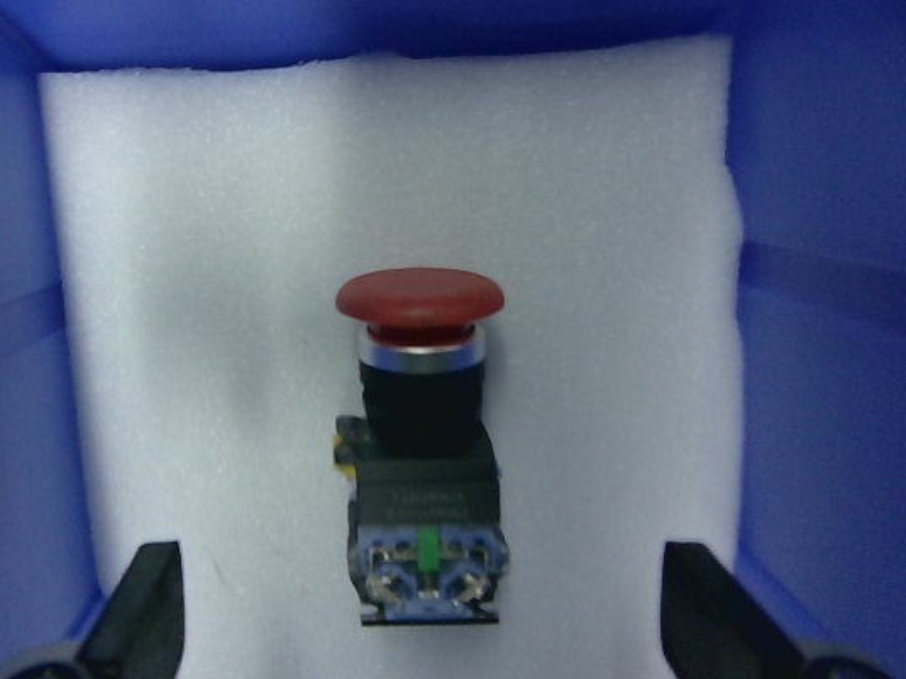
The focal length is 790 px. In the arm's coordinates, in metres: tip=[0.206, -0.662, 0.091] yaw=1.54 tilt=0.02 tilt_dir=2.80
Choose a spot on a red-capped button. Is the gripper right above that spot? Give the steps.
Red-capped button: at (420, 434)
Where the gripper would land: (424, 523)
Offset right in the picture ~ -0.001 m
Offset up in the picture ~ 0.020 m
Picture right, in the arm's axes = (cos(yaw), sin(yaw)) = (cos(1.54), sin(1.54)) = (0.031, 1.000)
Picture up, in the arm's axes = (-sin(yaw), cos(yaw)) = (-1.000, 0.031)
Move = offset right * picture right + offset up * picture up = -0.001 * (0.031, 1.000) + 0.020 * (-1.000, 0.031) = (-0.020, 0.000) m
Goal = tip + move = (0.206, -0.662) + (-0.020, 0.000) = (0.186, -0.662) m
Distance to move = sqrt((-0.020)**2 + 0.000**2) = 0.02000 m
Lined up (within 0.02 m)? 0.02000 >= 0.02, so no
